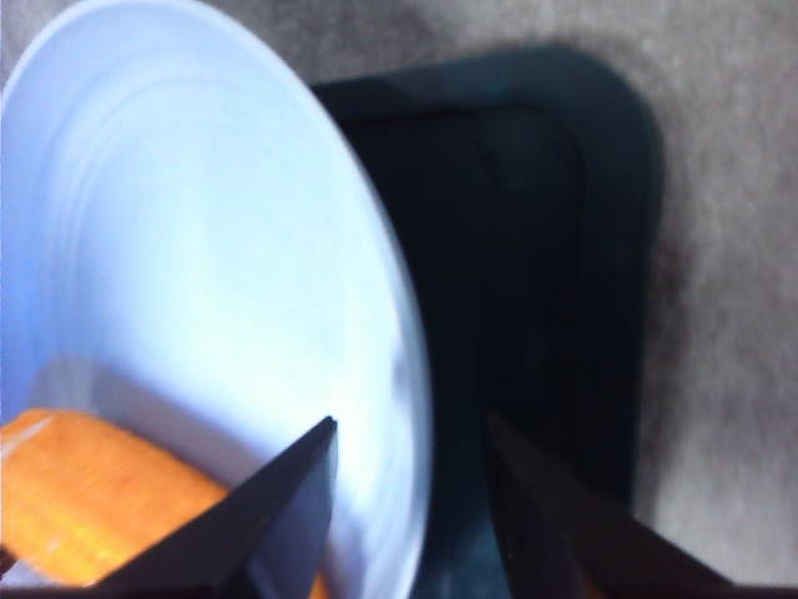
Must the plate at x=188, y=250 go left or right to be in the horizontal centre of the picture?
right
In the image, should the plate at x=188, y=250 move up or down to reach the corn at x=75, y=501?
down
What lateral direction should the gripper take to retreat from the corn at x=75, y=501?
right
